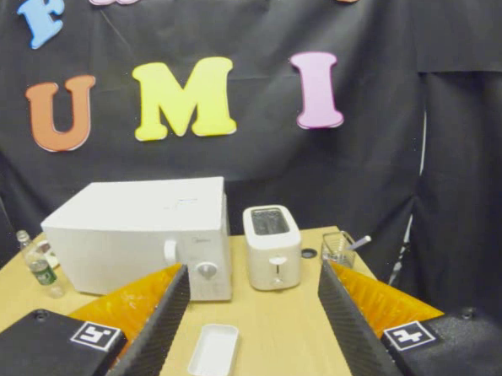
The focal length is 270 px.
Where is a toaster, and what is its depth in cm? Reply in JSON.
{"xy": [272, 246], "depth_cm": 54.1}
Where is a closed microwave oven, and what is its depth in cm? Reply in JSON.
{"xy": [137, 233], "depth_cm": 46.2}
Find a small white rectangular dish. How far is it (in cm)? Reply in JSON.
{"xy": [213, 351], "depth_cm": 38.3}
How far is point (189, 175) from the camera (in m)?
0.94
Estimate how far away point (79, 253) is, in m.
0.47
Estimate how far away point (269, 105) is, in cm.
89.5
